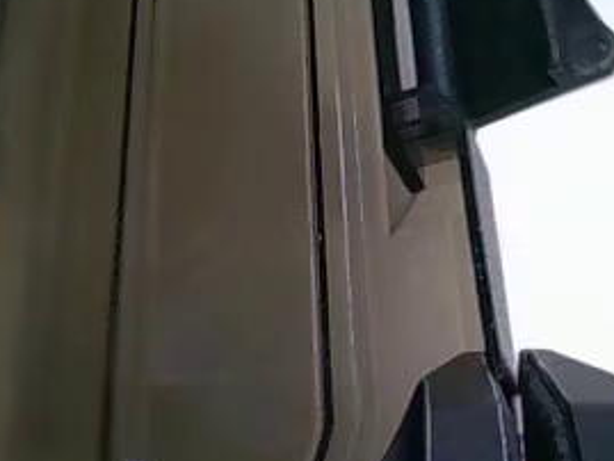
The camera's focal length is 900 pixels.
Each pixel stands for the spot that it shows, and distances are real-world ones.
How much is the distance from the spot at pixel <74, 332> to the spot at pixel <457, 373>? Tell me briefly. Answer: About 7.6 centimetres, straight-line.
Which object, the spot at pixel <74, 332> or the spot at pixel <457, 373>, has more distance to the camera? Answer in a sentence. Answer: The spot at pixel <74, 332> is more distant.
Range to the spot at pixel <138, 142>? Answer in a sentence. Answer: I'd estimate 15.4 centimetres.
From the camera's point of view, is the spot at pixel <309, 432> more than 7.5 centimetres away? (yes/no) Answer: Yes
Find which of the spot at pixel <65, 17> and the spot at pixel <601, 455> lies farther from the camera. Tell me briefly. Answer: Farther: the spot at pixel <65, 17>
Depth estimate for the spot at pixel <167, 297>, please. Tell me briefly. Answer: Estimated at 14.0 centimetres.
